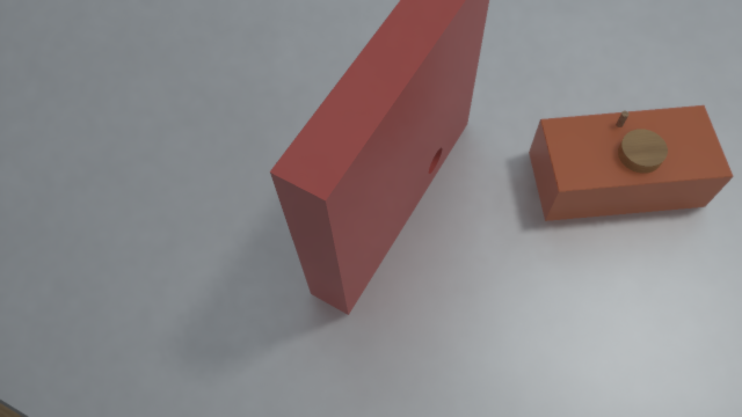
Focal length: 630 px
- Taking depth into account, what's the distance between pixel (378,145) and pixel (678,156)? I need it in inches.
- 8.6 inches
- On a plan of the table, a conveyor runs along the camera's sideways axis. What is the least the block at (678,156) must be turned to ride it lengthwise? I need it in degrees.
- 5 degrees
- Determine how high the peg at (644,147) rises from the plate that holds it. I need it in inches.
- 0.3 inches
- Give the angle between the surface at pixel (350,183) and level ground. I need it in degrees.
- 90 degrees
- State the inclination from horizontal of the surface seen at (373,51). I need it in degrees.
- 0 degrees
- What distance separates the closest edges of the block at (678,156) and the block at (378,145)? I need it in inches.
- 1.9 inches
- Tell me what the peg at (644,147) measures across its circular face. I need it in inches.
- 1.1 inches
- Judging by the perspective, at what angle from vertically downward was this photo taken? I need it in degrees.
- 28 degrees
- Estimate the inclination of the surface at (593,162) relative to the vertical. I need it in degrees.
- 90 degrees
